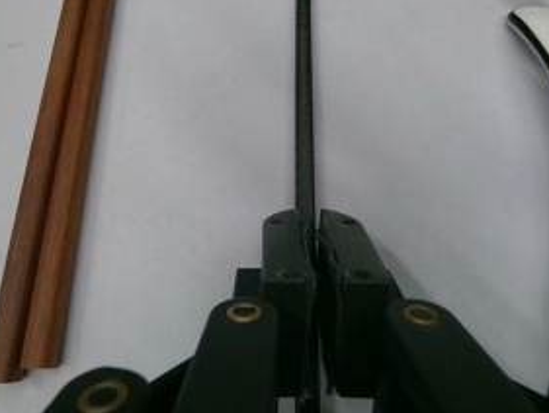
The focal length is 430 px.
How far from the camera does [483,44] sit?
131mm

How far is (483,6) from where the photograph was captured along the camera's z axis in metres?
0.136

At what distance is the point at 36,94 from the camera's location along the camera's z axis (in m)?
0.125

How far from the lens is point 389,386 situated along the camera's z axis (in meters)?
0.069

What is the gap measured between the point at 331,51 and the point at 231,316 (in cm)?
9.2

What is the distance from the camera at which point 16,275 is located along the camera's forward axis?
10.3 centimetres

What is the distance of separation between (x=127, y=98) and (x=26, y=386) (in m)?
0.080

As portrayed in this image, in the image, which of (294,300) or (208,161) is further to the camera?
(208,161)

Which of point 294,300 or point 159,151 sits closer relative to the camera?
point 294,300

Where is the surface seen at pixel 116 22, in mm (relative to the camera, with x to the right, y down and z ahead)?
(-50, -58, 134)

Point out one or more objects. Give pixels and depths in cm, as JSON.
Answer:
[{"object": "black chopstick", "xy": [303, 96], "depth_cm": 12.3}, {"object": "brown chopsticks", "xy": [51, 192], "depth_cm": 11.2}]

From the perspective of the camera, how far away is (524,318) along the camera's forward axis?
0.103 meters

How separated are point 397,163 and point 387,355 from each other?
0.063m

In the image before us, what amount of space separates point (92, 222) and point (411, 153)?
0.088m

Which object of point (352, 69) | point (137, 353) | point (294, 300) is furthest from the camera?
point (352, 69)

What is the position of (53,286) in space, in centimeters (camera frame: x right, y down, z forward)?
(-5.4, 2.0, 10.2)

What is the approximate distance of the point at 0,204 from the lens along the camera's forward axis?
0.113 m

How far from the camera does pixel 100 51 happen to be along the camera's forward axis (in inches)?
5.03
